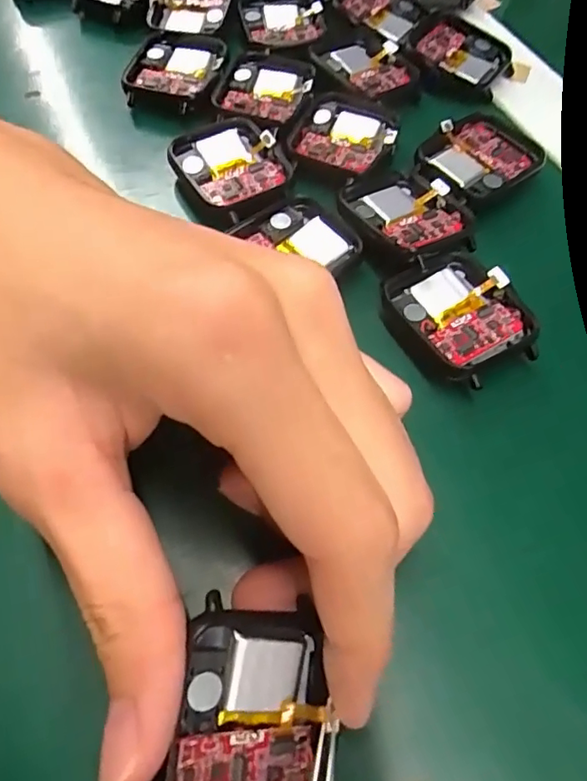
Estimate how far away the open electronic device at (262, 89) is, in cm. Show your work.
Endpoints: (221, 79), (306, 99)
True span: about 3.6 cm
Span in the image = sqrt((306 - 221)^2 + (99 - 79)^2) = 87 px
Focal length: about 550 px
Distance = focal length * true span / span in the image = 550 * 3.6 / 87 = 22.8 cm
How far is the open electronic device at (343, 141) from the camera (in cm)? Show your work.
Endpoints: (287, 138), (397, 137)
True span: about 4.3 cm
Span in the image = sqrt((397 - 287)^2 + (138 - 137)^2) = 110 px
Distance = focal length * true span / span in the image = 550 * 4.3 / 110 = 21.5 cm
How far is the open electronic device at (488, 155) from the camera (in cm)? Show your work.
Endpoints: (441, 121), (530, 178)
True span: about 4.1 cm
Span in the image = sqrt((530 - 441)^2 + (178 - 121)^2) = 106 px
Distance = focal length * true span / span in the image = 550 * 4.1 / 106 = 21.3 cm
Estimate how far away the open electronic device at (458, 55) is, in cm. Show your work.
Endpoints: (418, 24), (507, 74)
True span: about 4.5 cm
Span in the image = sqrt((507 - 418)^2 + (74 - 24)^2) = 102 px
Distance = focal length * true span / span in the image = 550 * 4.5 / 102 = 24.3 cm
